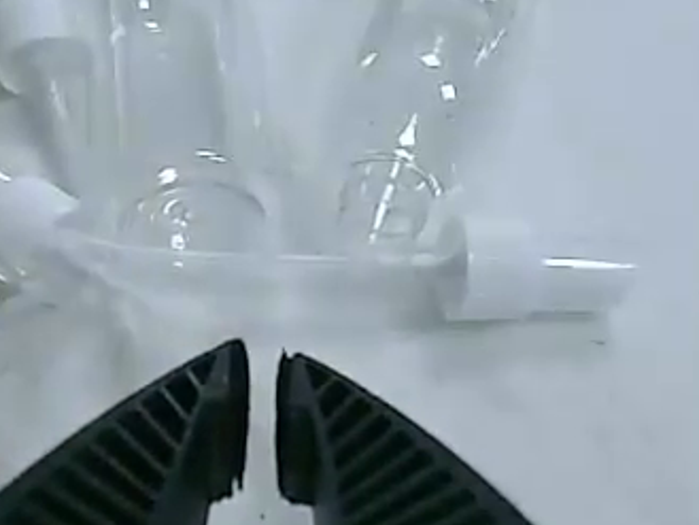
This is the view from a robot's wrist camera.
3D dist the spot at (591, 396) to the spot at (572, 290):
3 cm.
3D dist the spot at (26, 305) to the spot at (311, 171):
8 cm.
3D dist the spot at (251, 47) to the spot at (120, 277):
8 cm.
the spot at (251, 47) camera depth:
26 cm.
estimated depth of the spot at (311, 171):
24 cm.
